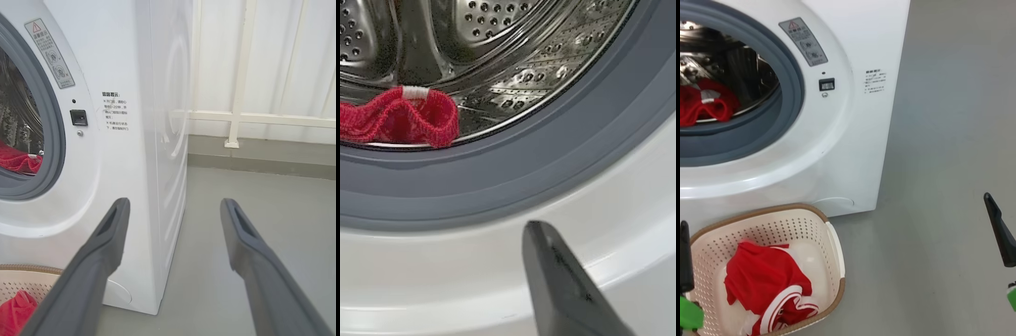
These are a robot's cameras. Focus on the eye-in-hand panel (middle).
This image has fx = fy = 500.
**From the camera, how far is the machine @ <419, 239>?
A) 18 inches
B) 12 inches**
B) 12 inches

**how far away is the point at <609, 252> from the machine @ <419, 239>
A) 2 inches
B) 11 inches
C) 5 inches**
C) 5 inches

**At what distance from the camera does the point at <504, 213> appear?
A) 12 inches
B) 7 inches
C) 2 inches
D) 4 inches**
A) 12 inches

**Work out whether the point at <649, 106> or the point at <609, 252> is the more distant one.
A) the point at <609, 252>
B) the point at <649, 106>**
A) the point at <609, 252>

**depth from camera for the point at <600, 149>
A) 11 inches
B) 16 inches**
A) 11 inches

**I want to know how far the point at <545, 133> is from the point at <504, 213>. Roughly is fine.**
2 inches

**Find the real distance, not the image one, between the point at <600, 149> and the point at <556, 141>. Roughly is fine.**
1 inch

